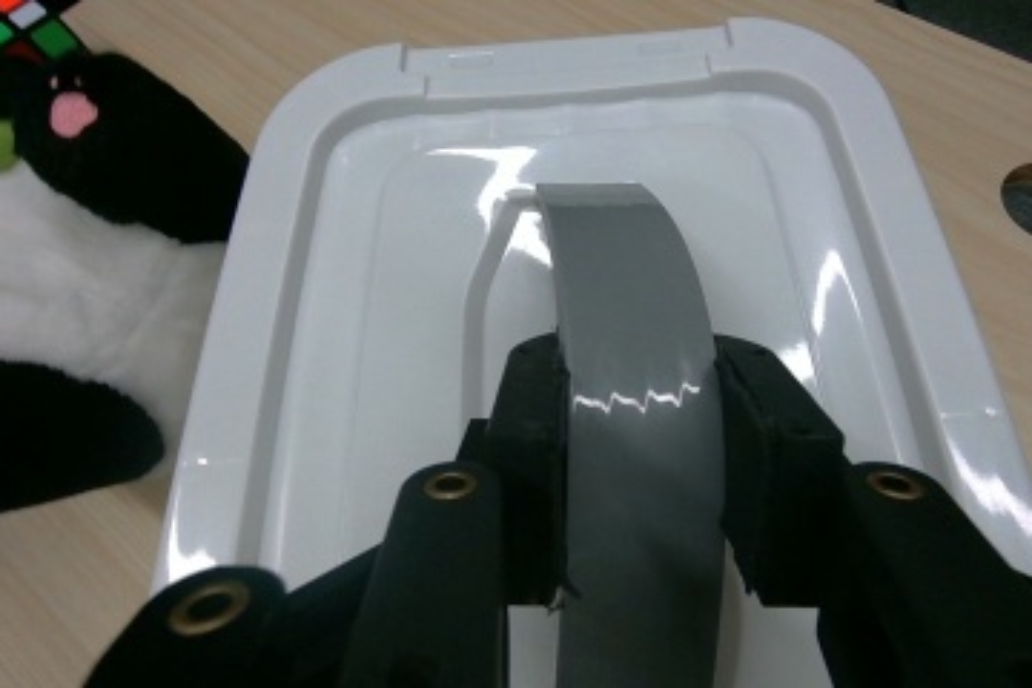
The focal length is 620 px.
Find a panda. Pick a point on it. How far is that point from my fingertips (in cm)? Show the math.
Where the fingertips would meet: at (632, 391), depth ≈ 11.2 cm
Panda: at (110, 164), depth ≈ 17.9 cm
Forward = object depth - fingertip depth = 17.9 - 11.2 = 6.7 cm
Right of the fingertips ≈ -14.6 cm
Down from the fingertips ≈ -6.1 cm
Total distance = √(forward² + right² + down²) = √(6.7² + (-14.6)² + (-6.1)²) = 17.2 cm
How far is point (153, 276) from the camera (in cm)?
20.7
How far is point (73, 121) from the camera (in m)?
0.18
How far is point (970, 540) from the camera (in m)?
0.06
